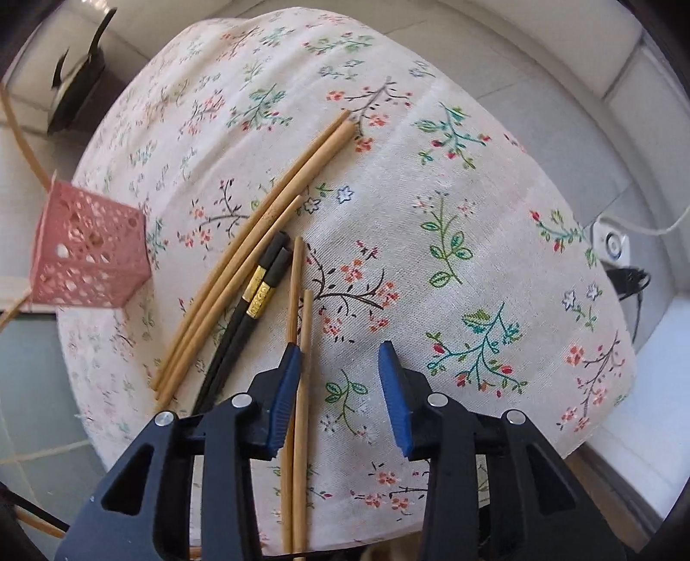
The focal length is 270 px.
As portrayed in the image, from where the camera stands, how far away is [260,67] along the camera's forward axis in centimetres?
15.6

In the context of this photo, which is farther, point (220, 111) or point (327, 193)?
point (220, 111)

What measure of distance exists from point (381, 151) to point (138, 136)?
10.79 inches

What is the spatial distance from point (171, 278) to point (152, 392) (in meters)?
0.102

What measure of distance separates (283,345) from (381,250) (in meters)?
0.070

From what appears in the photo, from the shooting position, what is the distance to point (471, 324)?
111mm

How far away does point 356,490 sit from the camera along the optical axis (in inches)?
4.66

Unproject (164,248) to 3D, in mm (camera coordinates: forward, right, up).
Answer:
(168, -133, 28)

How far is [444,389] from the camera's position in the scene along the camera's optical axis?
0.368 feet

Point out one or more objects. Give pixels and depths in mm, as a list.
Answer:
- cream floral tablecloth [475, 216]: 112 mm

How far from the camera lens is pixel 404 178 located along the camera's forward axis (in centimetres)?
12.3

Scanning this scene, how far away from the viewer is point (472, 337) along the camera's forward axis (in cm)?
11.0

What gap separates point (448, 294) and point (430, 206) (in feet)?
0.139

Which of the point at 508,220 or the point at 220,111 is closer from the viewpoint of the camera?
the point at 508,220

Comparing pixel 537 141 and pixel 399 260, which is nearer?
pixel 399 260

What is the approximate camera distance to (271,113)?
14.8 centimetres

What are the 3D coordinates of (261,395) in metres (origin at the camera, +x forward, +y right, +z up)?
(0.084, -0.027, -0.038)

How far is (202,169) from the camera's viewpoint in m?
0.161
